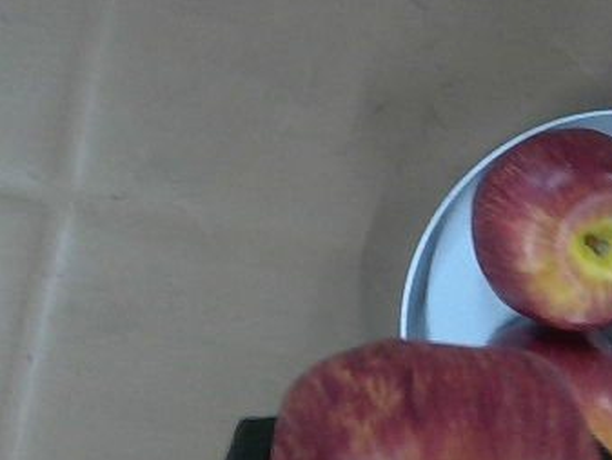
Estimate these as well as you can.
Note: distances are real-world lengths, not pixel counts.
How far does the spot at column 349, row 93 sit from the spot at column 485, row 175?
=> Best guess: 7 cm.
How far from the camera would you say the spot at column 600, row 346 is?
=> Its depth is about 34 cm.
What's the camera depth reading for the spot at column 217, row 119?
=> 36 cm.
